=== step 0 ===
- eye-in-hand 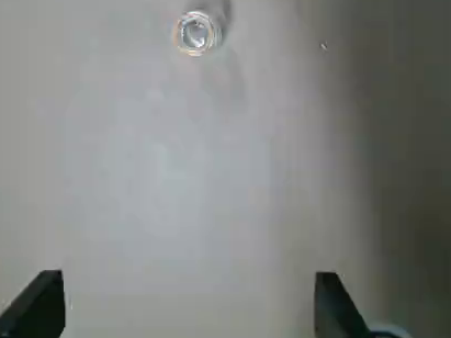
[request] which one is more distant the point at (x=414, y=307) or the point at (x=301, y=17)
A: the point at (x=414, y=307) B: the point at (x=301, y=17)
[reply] A
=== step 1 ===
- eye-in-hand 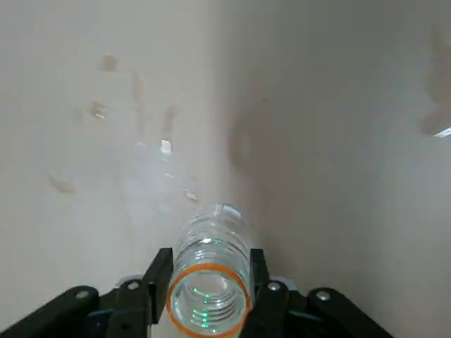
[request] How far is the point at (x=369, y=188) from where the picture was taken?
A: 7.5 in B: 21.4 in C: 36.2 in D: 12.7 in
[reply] D
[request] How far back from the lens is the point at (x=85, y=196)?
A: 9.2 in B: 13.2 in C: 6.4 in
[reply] B
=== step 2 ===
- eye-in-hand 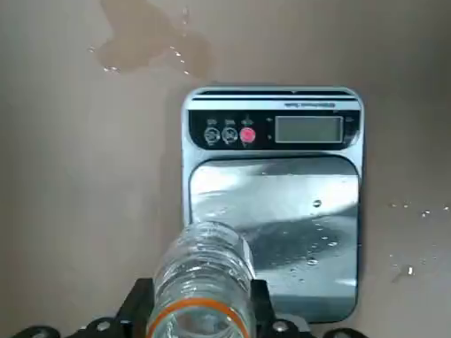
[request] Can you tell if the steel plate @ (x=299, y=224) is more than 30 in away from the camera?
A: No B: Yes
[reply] A
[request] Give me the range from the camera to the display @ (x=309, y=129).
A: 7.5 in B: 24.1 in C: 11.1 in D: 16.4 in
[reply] C
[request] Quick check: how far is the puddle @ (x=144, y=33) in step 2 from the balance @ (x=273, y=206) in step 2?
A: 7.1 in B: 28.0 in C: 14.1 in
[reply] A
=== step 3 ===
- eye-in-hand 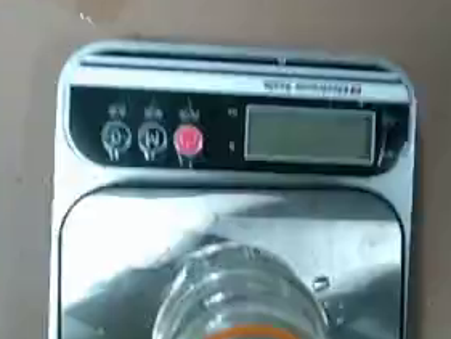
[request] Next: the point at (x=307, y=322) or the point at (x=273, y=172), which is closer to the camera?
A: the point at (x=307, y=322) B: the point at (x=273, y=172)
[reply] A
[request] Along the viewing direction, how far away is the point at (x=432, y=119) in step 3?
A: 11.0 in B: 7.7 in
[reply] A
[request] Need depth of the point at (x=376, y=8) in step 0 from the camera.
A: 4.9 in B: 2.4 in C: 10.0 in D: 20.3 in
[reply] D
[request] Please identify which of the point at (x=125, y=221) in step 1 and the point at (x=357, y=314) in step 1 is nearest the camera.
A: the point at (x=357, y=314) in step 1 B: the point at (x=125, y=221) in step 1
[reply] A
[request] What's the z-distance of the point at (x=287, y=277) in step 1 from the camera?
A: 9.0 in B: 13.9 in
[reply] B
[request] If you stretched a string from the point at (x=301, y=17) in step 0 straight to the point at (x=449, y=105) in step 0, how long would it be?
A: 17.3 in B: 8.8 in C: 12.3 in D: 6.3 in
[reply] B
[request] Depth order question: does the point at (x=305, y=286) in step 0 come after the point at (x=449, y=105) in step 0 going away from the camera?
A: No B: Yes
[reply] B
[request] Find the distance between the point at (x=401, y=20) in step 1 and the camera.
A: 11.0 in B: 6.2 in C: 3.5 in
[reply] A
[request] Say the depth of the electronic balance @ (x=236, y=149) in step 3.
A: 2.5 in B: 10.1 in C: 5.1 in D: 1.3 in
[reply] B
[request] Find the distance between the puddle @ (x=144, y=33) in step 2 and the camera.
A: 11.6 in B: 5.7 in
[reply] A
